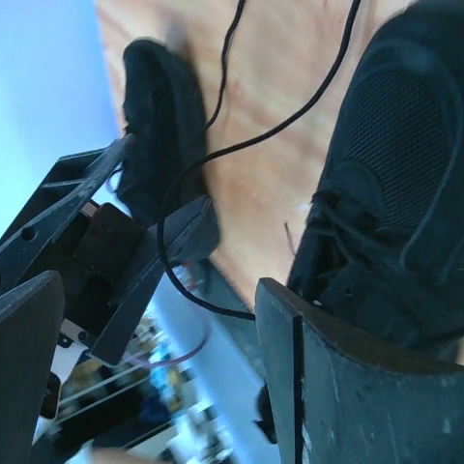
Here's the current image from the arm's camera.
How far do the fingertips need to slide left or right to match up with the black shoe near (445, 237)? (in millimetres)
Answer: 116 right
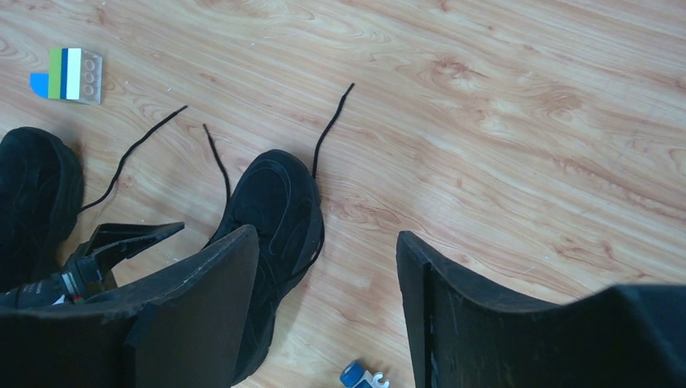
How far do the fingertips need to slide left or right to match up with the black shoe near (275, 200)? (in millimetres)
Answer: 59 left
